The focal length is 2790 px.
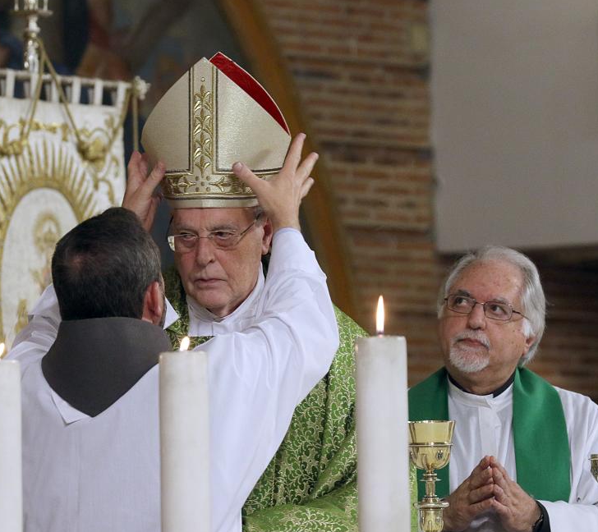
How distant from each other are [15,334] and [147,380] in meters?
6.84

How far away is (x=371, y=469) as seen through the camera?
338 centimetres

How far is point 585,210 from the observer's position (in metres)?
16.8

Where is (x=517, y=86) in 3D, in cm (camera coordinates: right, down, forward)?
(136, -112, 1741)

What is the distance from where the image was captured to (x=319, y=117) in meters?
17.6

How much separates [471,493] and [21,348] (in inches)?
86.6

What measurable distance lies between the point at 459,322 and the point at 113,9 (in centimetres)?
853

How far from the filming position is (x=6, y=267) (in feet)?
37.7

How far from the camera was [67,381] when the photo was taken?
4.72 m

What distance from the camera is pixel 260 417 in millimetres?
4757

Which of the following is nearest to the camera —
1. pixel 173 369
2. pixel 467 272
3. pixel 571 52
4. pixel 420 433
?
pixel 173 369

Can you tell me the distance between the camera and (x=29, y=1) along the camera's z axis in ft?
36.2

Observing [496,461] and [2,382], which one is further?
[496,461]

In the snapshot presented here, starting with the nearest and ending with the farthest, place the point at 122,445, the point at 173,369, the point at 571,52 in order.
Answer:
the point at 173,369 < the point at 122,445 < the point at 571,52

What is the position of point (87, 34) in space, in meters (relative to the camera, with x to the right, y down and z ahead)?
(-1.24, -1.36, 16.31)

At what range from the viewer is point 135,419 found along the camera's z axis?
4.54m

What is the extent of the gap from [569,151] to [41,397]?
12.4 metres

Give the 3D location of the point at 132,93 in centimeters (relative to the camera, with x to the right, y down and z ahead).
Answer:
(-73, -76, 1227)

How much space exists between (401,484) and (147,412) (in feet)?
3.95

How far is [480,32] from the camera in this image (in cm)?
1777

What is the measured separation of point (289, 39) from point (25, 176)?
6053mm

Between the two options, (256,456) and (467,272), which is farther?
(467,272)

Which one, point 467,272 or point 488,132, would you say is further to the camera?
point 488,132
